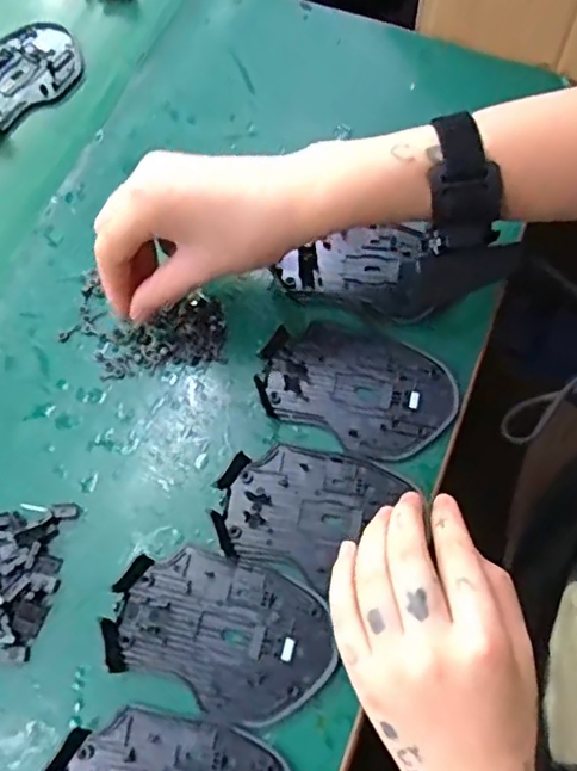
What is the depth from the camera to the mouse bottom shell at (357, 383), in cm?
39.2
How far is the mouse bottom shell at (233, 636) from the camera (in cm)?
34.0
